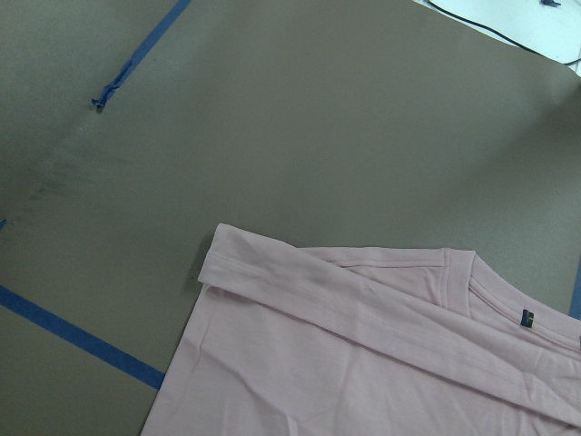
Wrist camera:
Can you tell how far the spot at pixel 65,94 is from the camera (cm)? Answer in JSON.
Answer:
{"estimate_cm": 33.1}
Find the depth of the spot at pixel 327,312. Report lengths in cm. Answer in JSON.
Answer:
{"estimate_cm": 29.1}
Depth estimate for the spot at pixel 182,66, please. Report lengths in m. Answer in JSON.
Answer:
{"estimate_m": 0.353}
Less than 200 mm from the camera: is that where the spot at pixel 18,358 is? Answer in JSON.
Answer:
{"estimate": false}
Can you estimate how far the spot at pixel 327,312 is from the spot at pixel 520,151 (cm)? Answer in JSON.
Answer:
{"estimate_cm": 22.4}
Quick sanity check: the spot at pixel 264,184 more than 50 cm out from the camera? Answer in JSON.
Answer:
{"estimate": false}
